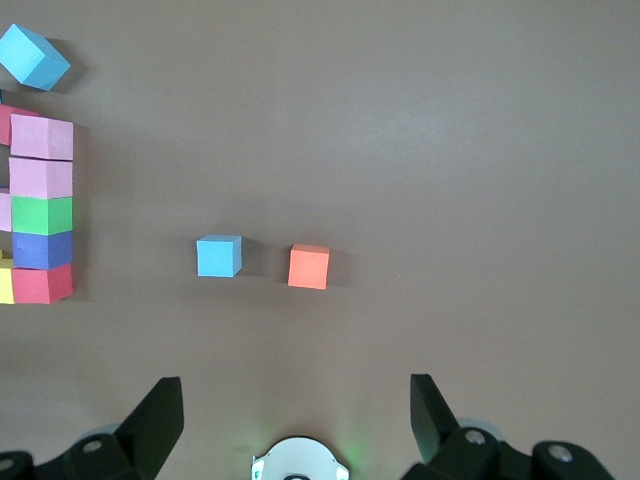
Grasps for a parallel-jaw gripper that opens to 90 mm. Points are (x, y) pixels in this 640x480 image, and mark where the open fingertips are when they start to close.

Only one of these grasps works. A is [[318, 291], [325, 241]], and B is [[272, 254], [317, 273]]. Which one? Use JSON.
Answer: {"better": "A", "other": "finger_hits_object"}

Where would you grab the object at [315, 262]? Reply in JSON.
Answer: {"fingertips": [[285, 262], [333, 267]]}

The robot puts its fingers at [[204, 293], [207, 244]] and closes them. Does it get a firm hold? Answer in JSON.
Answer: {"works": false, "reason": "finger_hits_object"}

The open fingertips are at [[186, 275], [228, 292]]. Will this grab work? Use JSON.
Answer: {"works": false, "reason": "misses"}

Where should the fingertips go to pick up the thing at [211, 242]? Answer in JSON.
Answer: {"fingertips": [[220, 229], [221, 279]]}

